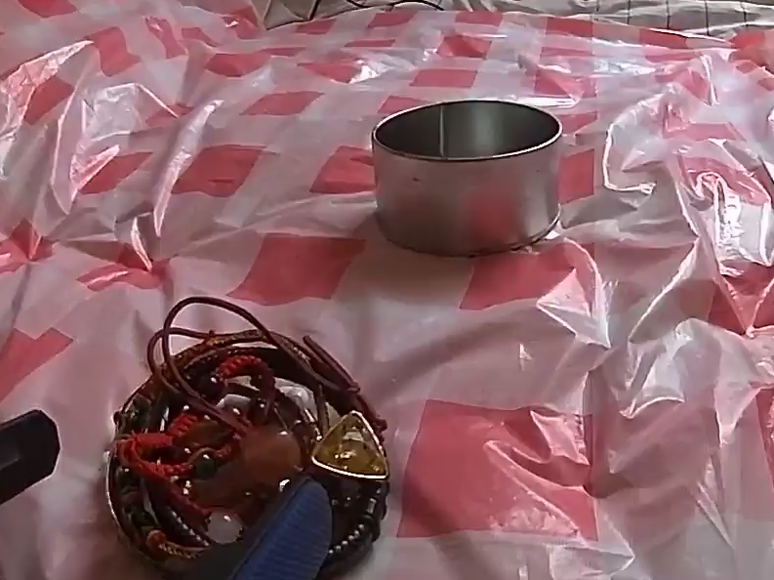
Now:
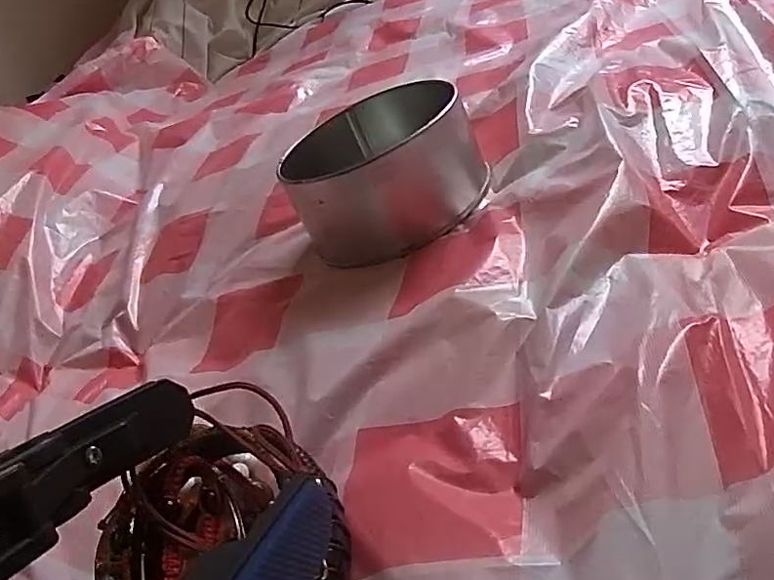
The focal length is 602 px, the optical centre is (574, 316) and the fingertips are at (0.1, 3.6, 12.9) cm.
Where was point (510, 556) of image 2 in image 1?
[587, 540]
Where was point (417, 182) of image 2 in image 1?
[504, 194]
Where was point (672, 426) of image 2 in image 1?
[743, 461]
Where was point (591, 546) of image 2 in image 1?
[675, 542]
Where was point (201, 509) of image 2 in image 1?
[248, 418]
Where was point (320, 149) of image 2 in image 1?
[412, 131]
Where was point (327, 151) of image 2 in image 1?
[418, 135]
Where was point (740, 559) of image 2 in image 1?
out of view
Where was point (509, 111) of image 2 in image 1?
[585, 159]
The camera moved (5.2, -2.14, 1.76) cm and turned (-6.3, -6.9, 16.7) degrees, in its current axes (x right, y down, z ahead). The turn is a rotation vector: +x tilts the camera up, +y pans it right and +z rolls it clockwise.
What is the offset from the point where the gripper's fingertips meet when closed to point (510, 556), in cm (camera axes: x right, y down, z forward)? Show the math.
Same point in image 1: (587, 540)
Lens distortion: small
Corrected for the turn = (587, 540) rotated by (6.3, 6.9, -16.7) degrees = (711, 448)
Parallax in x = 711 - 510 = 201 px
Pixels from centre = 711 - 574 = 137 px
Depth = (focal length * move right - pixels from centre * move ahead) / parallax = (602 * 5.2 - 137 * 1.76) / 201 = (3130.4 - 241.12) / 201 = 2889.28 / 201 = 14.4 cm
Right of the camera ~ -1.6 cm
Down from the camera ~ 6.1 cm
Offset = (right, down, depth) - fingertips = (-1.6, 6.1, 14.4) - (0.1, 3.6, 12.9) = (-1.7, 2.5, 1.5) cm
Between the fingers? no
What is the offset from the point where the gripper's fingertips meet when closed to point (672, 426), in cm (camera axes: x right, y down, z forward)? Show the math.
Same point in image 1: (743, 461)
Lens distortion: small
Corrected for the turn = (743, 461) rotated by (6.3, 6.9, -16.7) degrees = (847, 332)
Parallax in x = 847 - 672 = 175 px
Pixels from centre = 847 - 574 = 273 px
Depth = (focal length * move right - pixels from centre * move ahead) / parallax = (602 * 5.2 - 273 * 1.76) / 175 = (3130.4 - 480.48) / 175 = 2649.92 / 175 = 15.1 cm
Right of the camera = (x - centre x) * depth / focal length = (672 - 574) * 15.1 / 602 = 2.5 cm
Down from the camera = (y - centre y) * depth / focal length = (426 - 316) * 15.1 / 602 = 2.8 cm
Offset = (right, down, depth) - fingertips = (2.5, 2.8, 15.1) - (0.1, 3.6, 12.9) = (2.4, -0.8, 2.2) cm
Between the fingers? no
